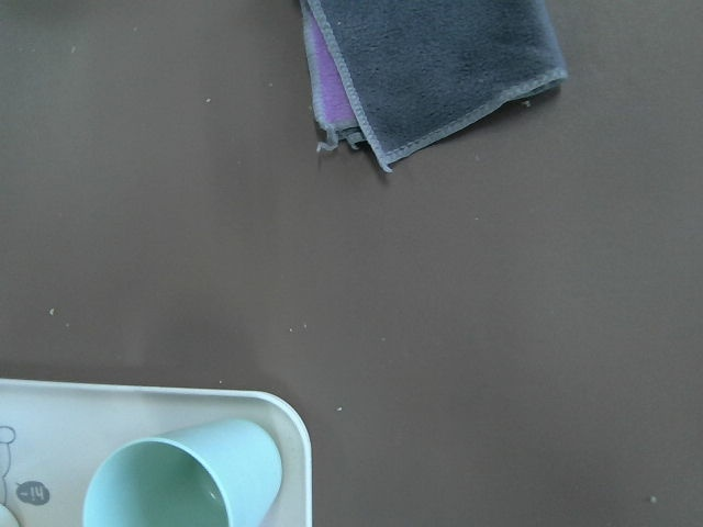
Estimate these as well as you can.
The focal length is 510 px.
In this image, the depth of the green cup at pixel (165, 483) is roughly 0.286 metres.
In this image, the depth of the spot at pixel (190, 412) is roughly 0.315 metres.
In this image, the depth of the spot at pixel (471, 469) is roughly 0.273 metres.
